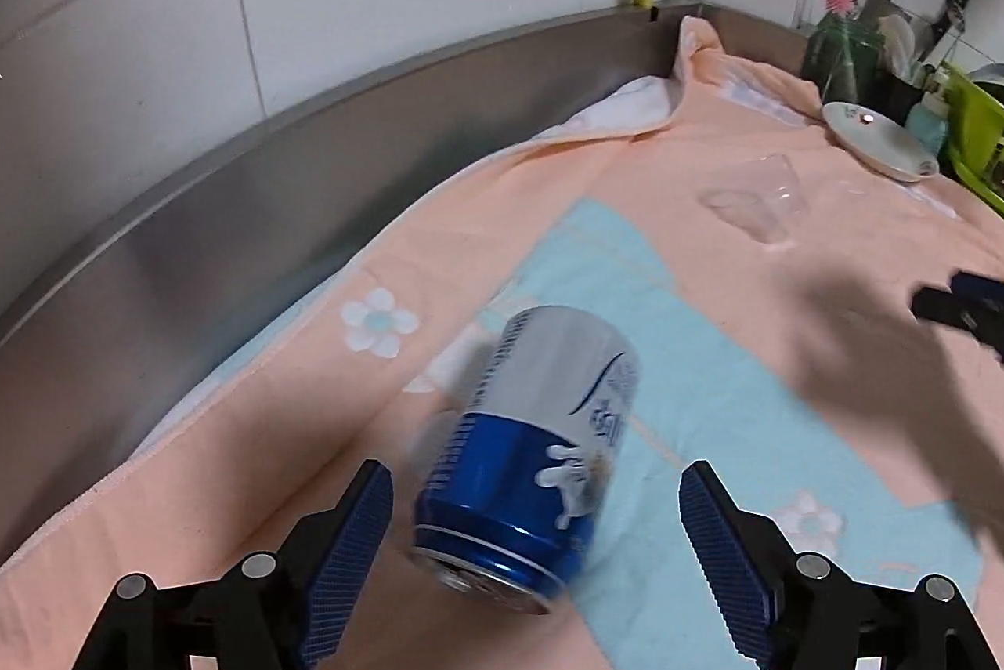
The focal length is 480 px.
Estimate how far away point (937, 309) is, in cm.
17.4
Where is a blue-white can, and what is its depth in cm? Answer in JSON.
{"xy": [507, 508], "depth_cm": 14.1}
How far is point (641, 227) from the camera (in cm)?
34.1
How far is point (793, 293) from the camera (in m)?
0.305
